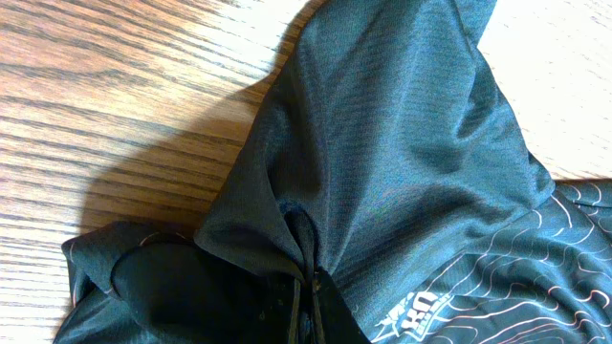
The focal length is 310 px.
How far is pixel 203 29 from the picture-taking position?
11.0 centimetres

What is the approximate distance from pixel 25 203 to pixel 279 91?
113 millimetres

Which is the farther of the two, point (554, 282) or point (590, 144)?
point (554, 282)

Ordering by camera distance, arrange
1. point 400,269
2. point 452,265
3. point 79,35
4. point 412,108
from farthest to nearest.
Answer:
point 452,265
point 400,269
point 412,108
point 79,35

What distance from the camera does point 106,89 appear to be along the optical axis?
0.369 ft

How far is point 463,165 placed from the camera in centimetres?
15.2

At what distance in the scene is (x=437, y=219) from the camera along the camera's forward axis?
15.8cm

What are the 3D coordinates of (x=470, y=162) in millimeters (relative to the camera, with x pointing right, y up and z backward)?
(81, 5, -153)

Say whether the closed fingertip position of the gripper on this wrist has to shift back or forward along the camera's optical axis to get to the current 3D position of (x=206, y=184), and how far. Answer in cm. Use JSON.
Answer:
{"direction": "forward", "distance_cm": 4.2}

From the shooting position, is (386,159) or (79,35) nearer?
(79,35)

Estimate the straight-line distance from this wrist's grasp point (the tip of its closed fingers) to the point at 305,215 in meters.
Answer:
0.036

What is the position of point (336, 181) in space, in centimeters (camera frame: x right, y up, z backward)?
(1.3, -0.4, -13.6)

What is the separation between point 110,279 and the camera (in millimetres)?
117

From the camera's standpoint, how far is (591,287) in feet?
0.700

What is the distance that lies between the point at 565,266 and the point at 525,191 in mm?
81

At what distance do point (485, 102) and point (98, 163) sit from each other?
0.551ft

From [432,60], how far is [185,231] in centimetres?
13.3

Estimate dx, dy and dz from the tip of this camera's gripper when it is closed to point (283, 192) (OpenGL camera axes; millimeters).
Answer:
(-9, 26, -33)

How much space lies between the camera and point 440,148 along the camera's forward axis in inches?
5.74

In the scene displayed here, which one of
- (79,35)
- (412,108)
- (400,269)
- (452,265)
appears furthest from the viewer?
(452,265)

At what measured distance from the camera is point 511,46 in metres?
0.136

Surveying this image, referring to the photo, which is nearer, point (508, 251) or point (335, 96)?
point (335, 96)

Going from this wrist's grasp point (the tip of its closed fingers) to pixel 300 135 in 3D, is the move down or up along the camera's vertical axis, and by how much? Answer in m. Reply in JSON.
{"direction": "up", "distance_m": 0.049}

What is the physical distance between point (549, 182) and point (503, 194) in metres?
0.028

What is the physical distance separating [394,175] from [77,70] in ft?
0.430

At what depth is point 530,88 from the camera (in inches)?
5.81

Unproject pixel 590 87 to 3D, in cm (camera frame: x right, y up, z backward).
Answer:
(14.2, 4.3, -15.4)
